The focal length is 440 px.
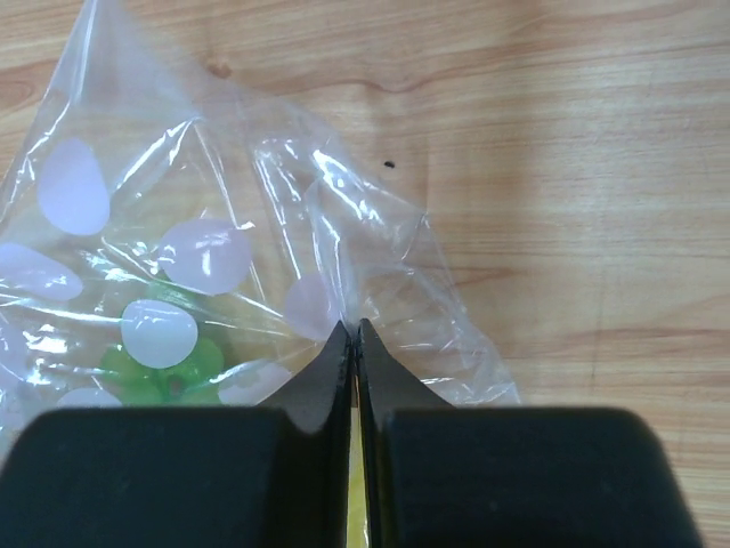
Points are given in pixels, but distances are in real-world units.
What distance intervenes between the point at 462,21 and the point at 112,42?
0.383 feet

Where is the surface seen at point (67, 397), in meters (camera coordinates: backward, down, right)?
(-0.203, 0.059, -0.136)

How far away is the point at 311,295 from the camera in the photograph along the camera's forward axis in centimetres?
16.2

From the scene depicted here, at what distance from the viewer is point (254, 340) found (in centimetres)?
17.7

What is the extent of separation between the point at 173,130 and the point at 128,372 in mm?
107

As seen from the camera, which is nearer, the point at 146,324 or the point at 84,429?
the point at 84,429

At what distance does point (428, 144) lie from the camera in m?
0.135

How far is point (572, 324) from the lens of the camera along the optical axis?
14.7 cm

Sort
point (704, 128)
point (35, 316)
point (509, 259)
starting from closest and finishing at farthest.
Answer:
point (704, 128) → point (509, 259) → point (35, 316)

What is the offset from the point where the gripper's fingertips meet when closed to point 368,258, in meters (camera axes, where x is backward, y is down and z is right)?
(-0.003, -0.025, 0.004)

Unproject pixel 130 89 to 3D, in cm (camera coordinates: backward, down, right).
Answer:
(-15.4, -6.4, -8.1)

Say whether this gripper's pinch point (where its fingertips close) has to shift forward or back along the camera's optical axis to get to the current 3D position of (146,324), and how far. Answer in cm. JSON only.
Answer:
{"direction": "forward", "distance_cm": 3.4}

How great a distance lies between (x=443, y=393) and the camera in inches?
6.47

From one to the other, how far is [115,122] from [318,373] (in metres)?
0.129

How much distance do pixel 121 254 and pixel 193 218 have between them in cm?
3.7

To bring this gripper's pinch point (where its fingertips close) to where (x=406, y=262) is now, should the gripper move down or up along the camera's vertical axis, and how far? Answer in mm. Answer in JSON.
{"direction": "up", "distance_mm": 24}

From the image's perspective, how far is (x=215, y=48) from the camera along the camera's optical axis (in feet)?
0.462

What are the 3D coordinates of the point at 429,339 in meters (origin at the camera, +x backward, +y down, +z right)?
(-0.160, 0.024, 0.025)

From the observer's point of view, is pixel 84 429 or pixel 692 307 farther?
pixel 692 307

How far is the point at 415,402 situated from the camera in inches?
3.16

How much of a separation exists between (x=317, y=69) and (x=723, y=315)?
14.5 cm

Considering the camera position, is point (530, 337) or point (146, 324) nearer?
point (530, 337)

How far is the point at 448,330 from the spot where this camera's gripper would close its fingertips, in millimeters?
34

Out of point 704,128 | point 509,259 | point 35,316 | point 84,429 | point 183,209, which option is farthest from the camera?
point 35,316

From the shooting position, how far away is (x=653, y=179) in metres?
0.123

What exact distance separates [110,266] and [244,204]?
67 millimetres

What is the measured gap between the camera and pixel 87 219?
0.175m
